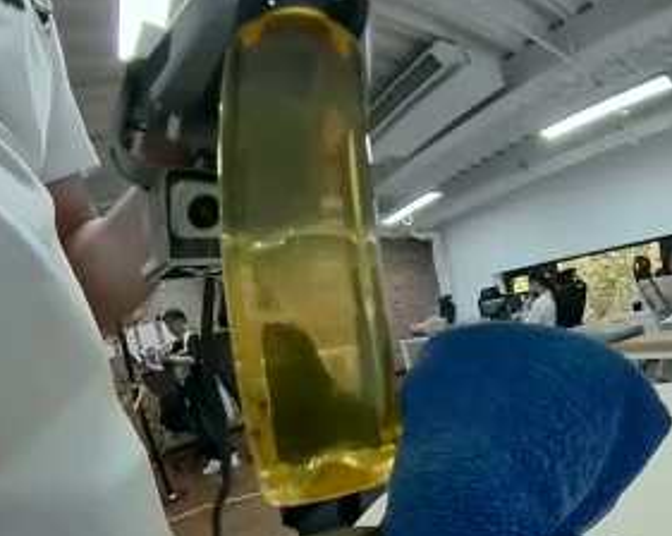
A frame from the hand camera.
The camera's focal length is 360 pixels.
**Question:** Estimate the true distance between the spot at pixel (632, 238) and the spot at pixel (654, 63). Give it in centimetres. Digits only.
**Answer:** 186.5

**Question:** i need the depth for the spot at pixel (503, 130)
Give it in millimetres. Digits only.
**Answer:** 3921

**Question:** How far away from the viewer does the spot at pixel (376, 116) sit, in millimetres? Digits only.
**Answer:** 3059

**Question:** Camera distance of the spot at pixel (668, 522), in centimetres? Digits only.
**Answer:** 21.6

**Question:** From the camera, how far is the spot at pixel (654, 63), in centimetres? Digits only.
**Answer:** 243.5

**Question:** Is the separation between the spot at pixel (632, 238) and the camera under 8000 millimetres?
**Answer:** yep

